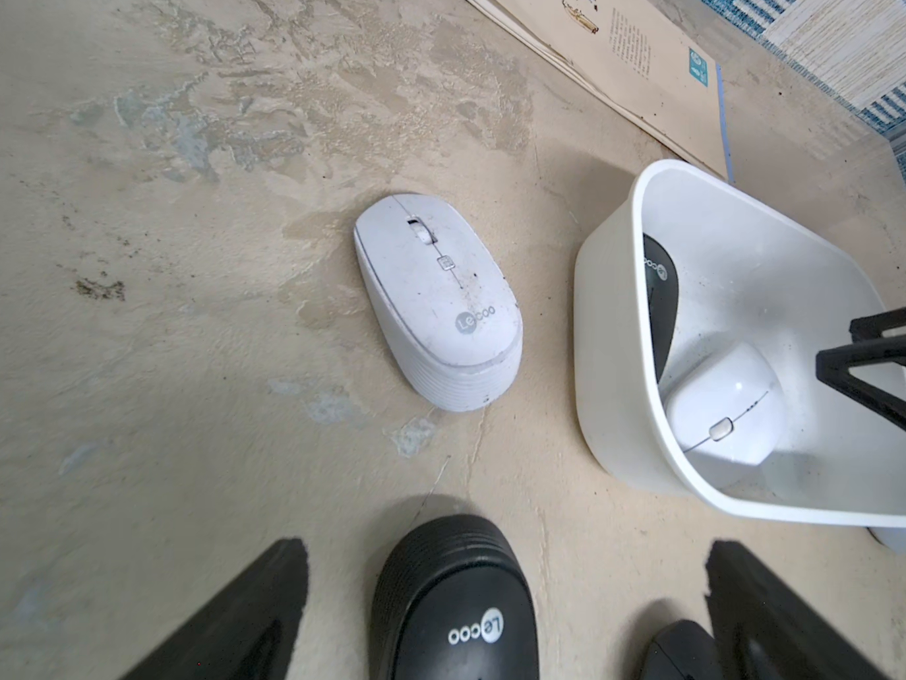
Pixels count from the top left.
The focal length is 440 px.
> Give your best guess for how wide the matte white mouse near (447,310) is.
0.057 meters
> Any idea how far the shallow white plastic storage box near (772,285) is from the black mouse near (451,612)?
0.300 meters
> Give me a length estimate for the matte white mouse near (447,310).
0.098 meters
